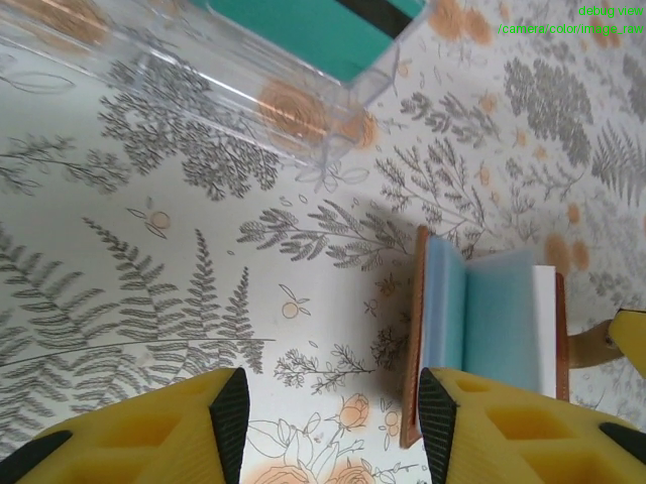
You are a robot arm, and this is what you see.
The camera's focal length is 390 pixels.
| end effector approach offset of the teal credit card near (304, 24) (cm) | 12 |
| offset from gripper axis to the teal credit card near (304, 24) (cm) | 1 to the left, then 8 up |
